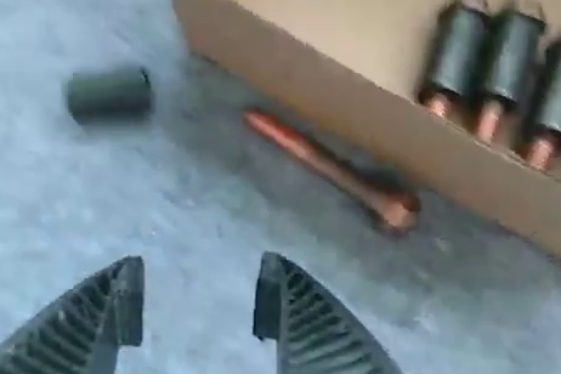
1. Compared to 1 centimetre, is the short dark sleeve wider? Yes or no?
Yes
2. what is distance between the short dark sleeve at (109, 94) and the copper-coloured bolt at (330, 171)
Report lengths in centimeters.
Approximately 9.8 centimetres
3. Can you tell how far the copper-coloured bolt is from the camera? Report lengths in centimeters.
Approximately 21.4 centimetres
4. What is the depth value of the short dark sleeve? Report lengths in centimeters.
Approximately 23.4 centimetres
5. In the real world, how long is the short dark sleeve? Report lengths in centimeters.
Approximately 3.8 centimetres
